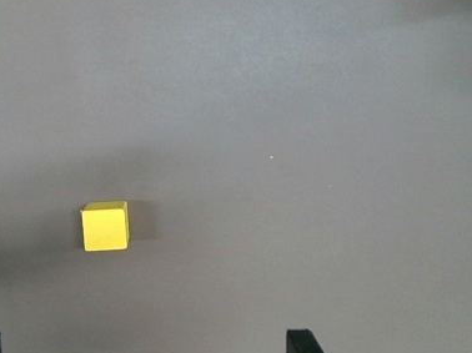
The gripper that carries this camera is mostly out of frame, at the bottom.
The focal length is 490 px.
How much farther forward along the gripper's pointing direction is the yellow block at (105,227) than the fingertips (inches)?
About 15.5 inches.

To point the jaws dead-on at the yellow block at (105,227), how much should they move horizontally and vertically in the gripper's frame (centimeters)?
Left 6.8 centimeters and down 6.0 centimeters.

